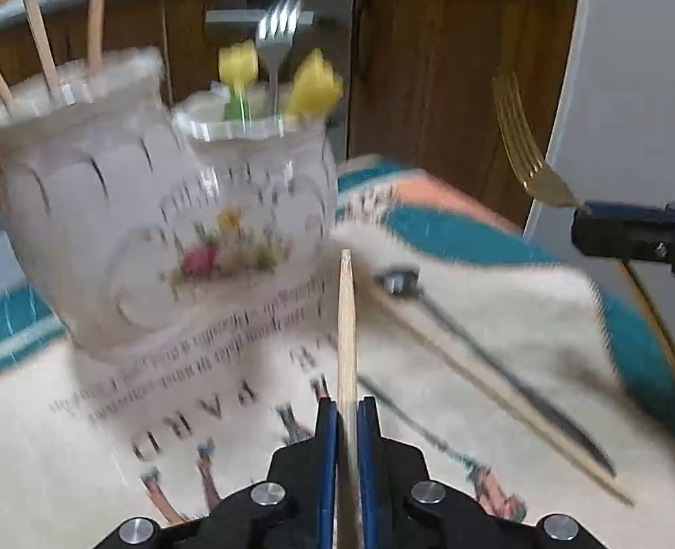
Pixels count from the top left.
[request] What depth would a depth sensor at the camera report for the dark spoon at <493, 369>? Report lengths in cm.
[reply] 19.6 centimetres
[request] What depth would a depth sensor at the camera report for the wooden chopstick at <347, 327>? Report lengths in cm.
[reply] 14.4 centimetres
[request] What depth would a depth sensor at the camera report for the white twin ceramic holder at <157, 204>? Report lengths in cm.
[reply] 15.6 centimetres
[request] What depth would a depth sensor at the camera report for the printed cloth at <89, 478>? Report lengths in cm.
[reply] 13.8 centimetres
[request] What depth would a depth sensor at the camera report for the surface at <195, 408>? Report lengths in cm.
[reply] 17.2 centimetres
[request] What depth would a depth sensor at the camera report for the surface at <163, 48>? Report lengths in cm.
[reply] 133.0 centimetres
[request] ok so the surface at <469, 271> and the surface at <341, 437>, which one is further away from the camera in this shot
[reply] the surface at <469, 271>
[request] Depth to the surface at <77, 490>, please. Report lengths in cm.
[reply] 13.3 centimetres
